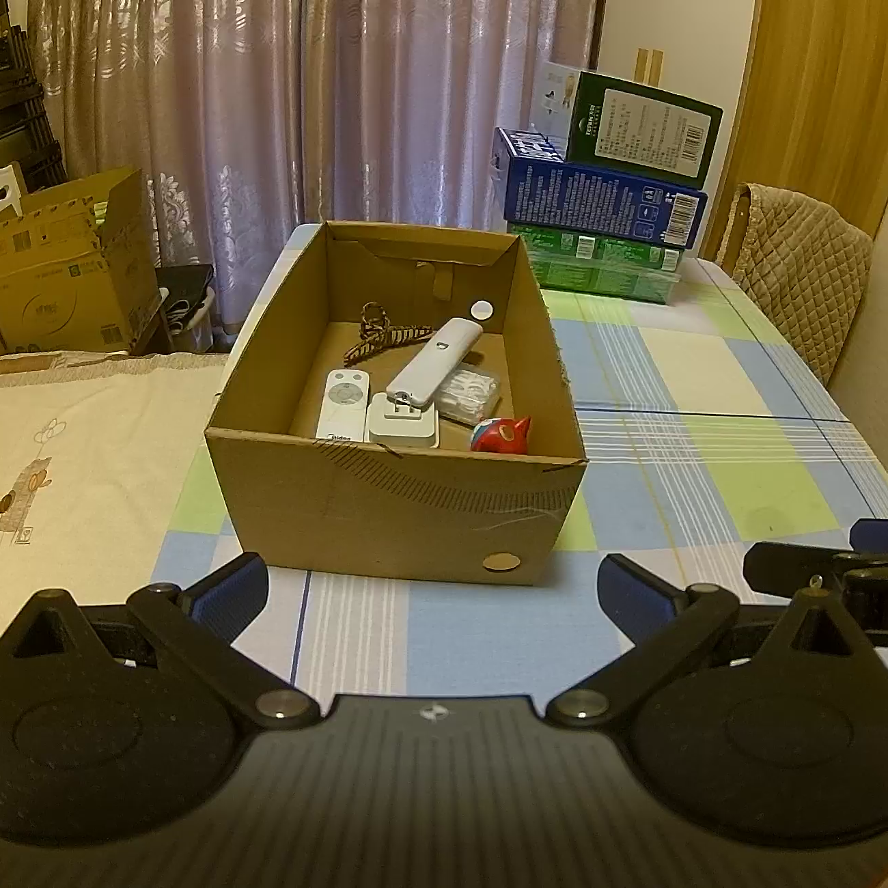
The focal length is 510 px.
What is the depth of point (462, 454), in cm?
26.9
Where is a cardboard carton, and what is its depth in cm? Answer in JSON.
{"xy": [63, 273], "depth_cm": 89.1}
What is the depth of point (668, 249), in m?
0.639
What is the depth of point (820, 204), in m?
0.725
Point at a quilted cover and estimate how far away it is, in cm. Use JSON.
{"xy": [794, 273], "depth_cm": 80.7}
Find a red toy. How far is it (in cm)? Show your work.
Position in the image: (501, 434)
Edges: (474, 433), (527, 436)
Apparent size = sqrt((527 - 474)^2 + (436 - 433)^2) = 53 px
Actual size ≈ 4.0 cm
Distance from the camera = focal length * actual size / apparent size = 510 * 4.0 / 53 = 38.5 cm
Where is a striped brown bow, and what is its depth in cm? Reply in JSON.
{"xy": [380, 335], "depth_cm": 53.9}
